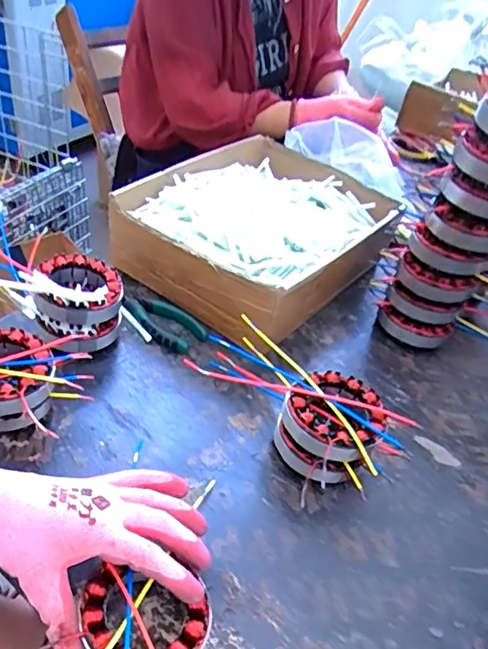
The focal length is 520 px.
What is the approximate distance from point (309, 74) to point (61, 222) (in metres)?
0.666

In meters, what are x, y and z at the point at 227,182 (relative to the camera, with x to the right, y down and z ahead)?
(-0.025, -0.174, 0.708)

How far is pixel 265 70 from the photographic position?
1044mm

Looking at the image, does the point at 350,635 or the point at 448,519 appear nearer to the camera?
the point at 350,635

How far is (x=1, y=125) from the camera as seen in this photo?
144.4cm

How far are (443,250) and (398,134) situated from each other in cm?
64.4

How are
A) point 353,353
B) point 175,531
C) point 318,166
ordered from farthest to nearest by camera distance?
point 318,166 → point 353,353 → point 175,531

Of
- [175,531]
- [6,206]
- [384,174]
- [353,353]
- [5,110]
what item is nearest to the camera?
[175,531]

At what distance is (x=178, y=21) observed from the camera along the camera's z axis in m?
0.944

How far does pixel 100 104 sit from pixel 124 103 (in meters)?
0.086

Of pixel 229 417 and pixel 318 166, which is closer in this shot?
pixel 229 417

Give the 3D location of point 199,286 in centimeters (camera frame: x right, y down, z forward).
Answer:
(-4.9, -3.7, 56.9)

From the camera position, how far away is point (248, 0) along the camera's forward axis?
3.134 feet

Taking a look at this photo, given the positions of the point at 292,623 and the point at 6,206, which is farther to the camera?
the point at 6,206

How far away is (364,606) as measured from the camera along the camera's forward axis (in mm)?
376

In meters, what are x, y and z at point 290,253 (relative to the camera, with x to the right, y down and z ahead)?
(0.050, -0.074, 0.612)

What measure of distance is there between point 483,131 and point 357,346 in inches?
9.19

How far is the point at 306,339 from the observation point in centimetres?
63.2

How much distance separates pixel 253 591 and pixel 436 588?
0.481 feet

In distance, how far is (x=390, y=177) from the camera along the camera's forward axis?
705 mm

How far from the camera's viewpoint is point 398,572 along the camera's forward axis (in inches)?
15.91

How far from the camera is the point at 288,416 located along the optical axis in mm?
439

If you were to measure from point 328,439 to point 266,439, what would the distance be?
3.21 inches
